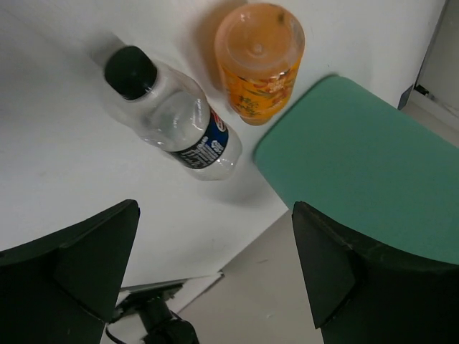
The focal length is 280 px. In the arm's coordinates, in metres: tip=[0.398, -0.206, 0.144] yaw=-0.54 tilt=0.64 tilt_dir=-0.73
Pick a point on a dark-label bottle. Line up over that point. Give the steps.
Dark-label bottle: at (172, 115)
Where the gripper would land: (141, 113)
Gap right in the picture ≈ 0.019 m
Gap up in the picture ≈ -0.008 m
Picture right, in the arm's axes = (cos(yaw), sin(yaw)) = (cos(-0.54), sin(-0.54)) = (0.858, -0.514)
Picture up, in the arm's axes = (-sin(yaw), cos(yaw)) = (0.514, 0.858)
Move = gap right * picture right + gap up * picture up = 0.019 * (0.858, -0.514) + (-0.008) * (0.514, 0.858) = (0.012, -0.017) m
New position = tip + move = (0.398, -0.206) + (0.012, -0.017) = (0.410, -0.223) m
Length of the move = sqrt(0.012^2 + (-0.017)^2) = 0.021 m
Lined up before moving (within 0.02 m)? 0.021 >= 0.02, so no
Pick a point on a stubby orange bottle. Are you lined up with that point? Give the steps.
Stubby orange bottle: at (259, 61)
Where the gripper would land: (141, 113)
Gap right in the picture ≈ 0.086 m
Gap up in the picture ≈ 0.012 m
Picture right, in the arm's axes = (cos(yaw), sin(yaw)) = (cos(-0.54), sin(-0.54)) = (0.858, -0.514)
Picture up, in the arm's axes = (-sin(yaw), cos(yaw)) = (0.514, 0.858)
Move = gap right * picture right + gap up * picture up = 0.086 * (0.858, -0.514) + 0.012 * (0.514, 0.858) = (0.080, -0.034) m
New position = tip + move = (0.398, -0.206) + (0.080, -0.034) = (0.478, -0.240) m
Length of the move = sqrt(0.080^2 + (-0.034)^2) = 0.087 m
Lined up (within 0.02 m)? 0.087 >= 0.02, so no
